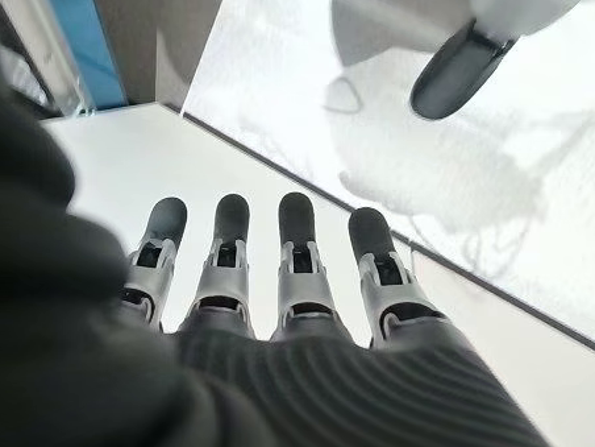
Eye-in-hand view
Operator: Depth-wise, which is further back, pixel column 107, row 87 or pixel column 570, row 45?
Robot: Pixel column 570, row 45
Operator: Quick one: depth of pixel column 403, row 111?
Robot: Around 55.2 cm
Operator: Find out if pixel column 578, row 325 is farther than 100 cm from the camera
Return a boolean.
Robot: False
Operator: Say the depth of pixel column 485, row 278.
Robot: Around 60.1 cm
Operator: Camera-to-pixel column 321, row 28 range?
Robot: Around 53.5 cm
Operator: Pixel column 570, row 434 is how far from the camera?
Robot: Around 38.1 cm
